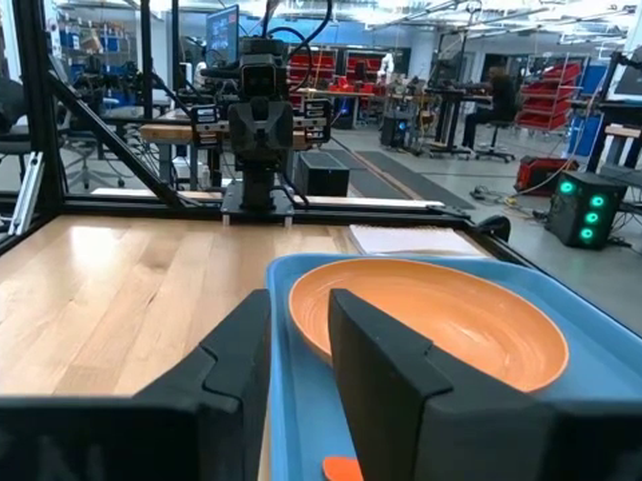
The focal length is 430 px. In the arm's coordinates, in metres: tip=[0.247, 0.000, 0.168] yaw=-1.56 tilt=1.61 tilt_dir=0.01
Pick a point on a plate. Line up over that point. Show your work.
Plate: at (479, 321)
Going straight down, the gripper lands: below the image
Offset right in the image: about 0.224 m
Offset up in the image: about 0.302 m
Image right, in the arm's axes = (cos(yaw), sin(yaw)) = (cos(-1.56), sin(-1.56)) = (0.011, -1.000)
Image up, in the arm's axes = (-sin(yaw), cos(yaw)) = (1.000, 0.011)
Move = offset right * image right + offset up * image up = 0.224 * (0.011, -1.000) + 0.302 * (1.000, 0.011) = (0.304, -0.221) m
Target = tip + move = (0.247, 0.000) + (0.304, -0.221) = (0.551, -0.221) m
Length of the move = sqrt(0.304^2 + (-0.221)^2) = 0.376 m
Lined up before the move (within 0.02 m)? 0.376 >= 0.02, so no
